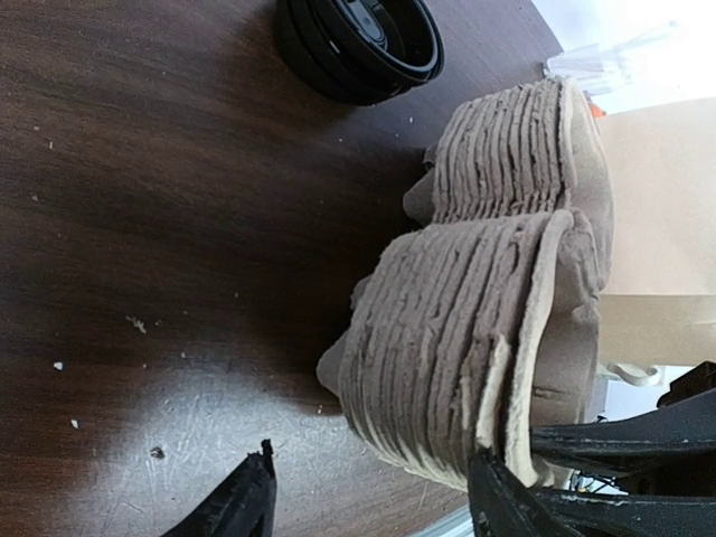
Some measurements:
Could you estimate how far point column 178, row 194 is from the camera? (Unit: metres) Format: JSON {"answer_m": 0.134}
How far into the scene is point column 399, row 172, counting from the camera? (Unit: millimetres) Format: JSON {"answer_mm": 224}
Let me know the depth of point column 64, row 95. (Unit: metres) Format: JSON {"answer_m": 0.098}
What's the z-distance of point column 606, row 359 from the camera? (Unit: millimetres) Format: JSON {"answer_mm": 280}
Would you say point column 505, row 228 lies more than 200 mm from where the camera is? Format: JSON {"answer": false}
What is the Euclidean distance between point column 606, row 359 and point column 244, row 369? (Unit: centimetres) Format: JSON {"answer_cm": 29.3}
